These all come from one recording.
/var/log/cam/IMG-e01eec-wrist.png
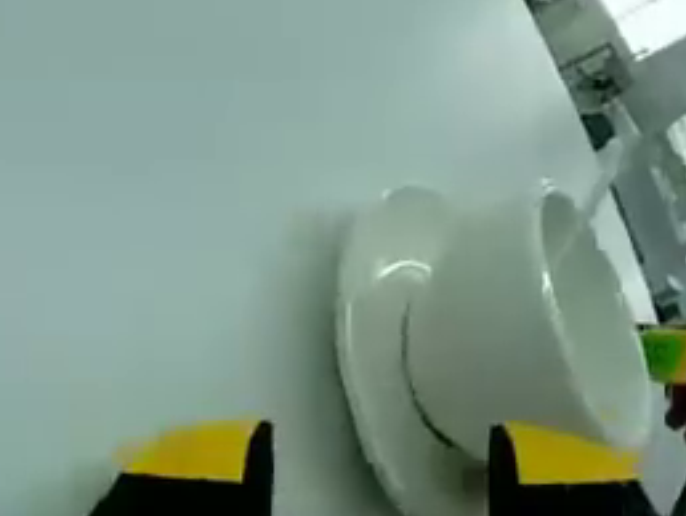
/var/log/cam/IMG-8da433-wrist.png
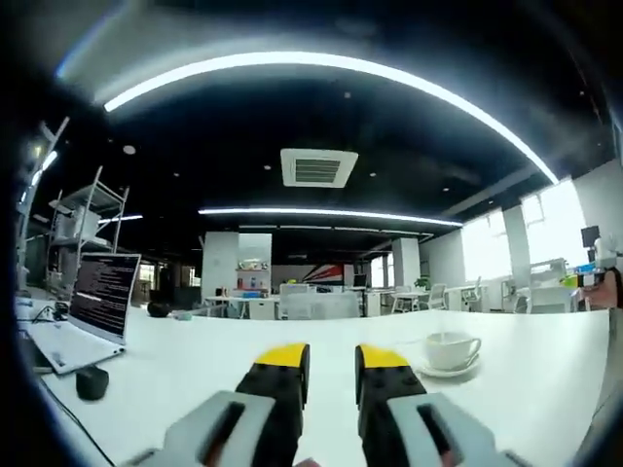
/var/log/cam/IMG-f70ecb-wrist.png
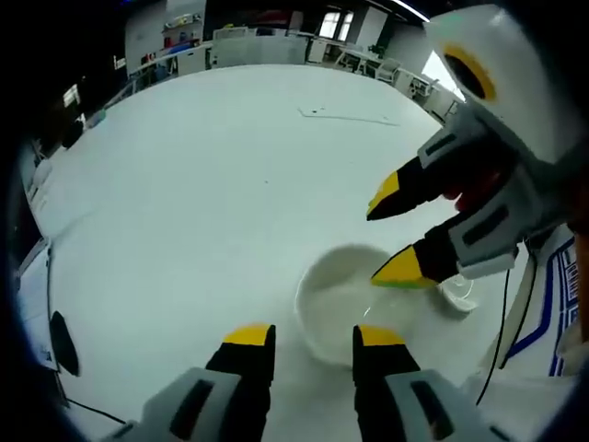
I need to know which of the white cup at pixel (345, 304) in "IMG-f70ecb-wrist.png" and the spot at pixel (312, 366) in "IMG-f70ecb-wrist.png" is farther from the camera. the white cup at pixel (345, 304) in "IMG-f70ecb-wrist.png"
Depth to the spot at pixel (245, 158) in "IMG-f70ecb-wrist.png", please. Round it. 28 centimetres
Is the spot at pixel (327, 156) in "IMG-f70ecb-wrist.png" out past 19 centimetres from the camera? yes
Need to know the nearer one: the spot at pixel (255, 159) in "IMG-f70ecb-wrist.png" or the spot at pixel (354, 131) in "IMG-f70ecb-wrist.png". the spot at pixel (255, 159) in "IMG-f70ecb-wrist.png"
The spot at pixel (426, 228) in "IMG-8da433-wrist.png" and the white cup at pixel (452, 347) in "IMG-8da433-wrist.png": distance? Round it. 624 centimetres
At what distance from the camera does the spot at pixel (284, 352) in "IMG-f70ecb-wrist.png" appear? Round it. 17 centimetres
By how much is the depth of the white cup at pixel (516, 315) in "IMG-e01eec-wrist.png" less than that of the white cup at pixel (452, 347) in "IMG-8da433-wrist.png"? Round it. 13 centimetres
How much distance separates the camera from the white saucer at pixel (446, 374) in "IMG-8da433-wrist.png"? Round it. 28 centimetres
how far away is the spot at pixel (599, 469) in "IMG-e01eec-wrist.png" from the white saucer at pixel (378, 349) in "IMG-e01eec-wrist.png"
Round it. 11 centimetres
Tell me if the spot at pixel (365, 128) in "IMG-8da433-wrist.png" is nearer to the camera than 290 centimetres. yes
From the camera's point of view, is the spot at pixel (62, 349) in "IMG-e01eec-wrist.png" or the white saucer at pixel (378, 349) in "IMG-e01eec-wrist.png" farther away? the white saucer at pixel (378, 349) in "IMG-e01eec-wrist.png"
